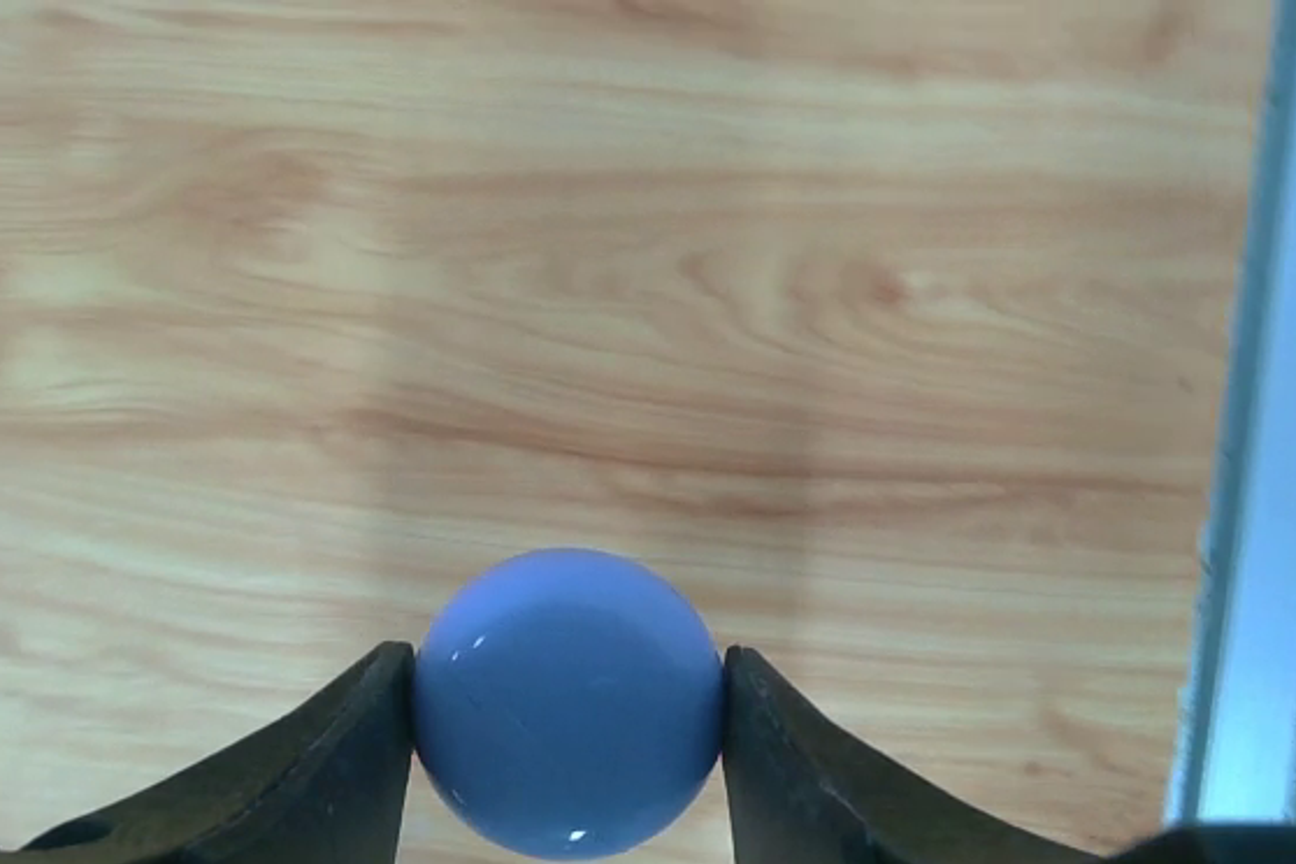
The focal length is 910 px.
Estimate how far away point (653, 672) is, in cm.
13.1
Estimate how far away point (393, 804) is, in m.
0.13
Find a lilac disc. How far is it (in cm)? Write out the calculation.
Location: (565, 672)
Edges: (414, 704), (721, 704)
Apparent span = 721 - 414 = 307 px
Physical span ≈ 4.6 cm
Depth = focal length * physical span / apparent span = 910 * 4.6 / 307 = 13.6 cm
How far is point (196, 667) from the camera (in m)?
0.23
